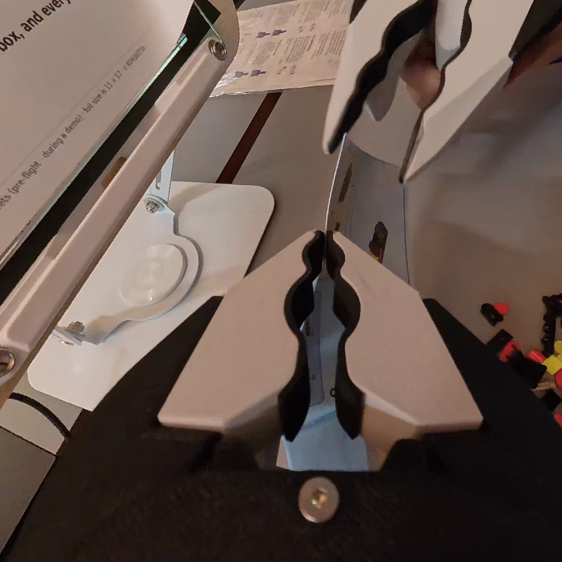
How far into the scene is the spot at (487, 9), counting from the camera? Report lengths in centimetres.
13.2
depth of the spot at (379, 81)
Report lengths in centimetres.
16.3
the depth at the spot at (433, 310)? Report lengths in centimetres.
8.7
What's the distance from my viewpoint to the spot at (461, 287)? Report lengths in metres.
0.226
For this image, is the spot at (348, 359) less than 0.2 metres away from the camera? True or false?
true
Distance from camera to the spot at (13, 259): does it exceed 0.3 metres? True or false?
false
